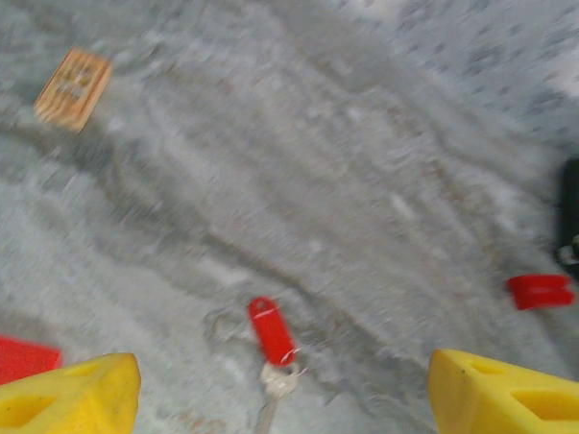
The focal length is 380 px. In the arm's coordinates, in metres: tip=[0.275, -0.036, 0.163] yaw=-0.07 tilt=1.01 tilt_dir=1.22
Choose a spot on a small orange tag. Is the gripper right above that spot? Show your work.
Small orange tag: at (73, 89)
Going straight down, the gripper lands at: (172, 408)
Gap right in the picture: about -0.101 m
Gap up in the picture: about 0.201 m
Picture right, in the arm's axes = (cos(yaw), sin(yaw)) = (cos(-0.07), sin(-0.07)) = (0.998, -0.070)
Picture up, in the arm's axes = (-sin(yaw), cos(yaw)) = (0.070, 0.998)
Move = gap right * picture right + gap up * picture up = -0.101 * (0.998, -0.070) + 0.201 * (0.070, 0.998) = (-0.087, 0.208) m
Target = tip + move = (0.275, -0.036) + (-0.087, 0.208) = (0.188, 0.172) m
Length of the move = sqrt((-0.087)^2 + 0.208^2) = 0.225 m
Lined up (within 0.02 m)? 0.225 >= 0.02, so no
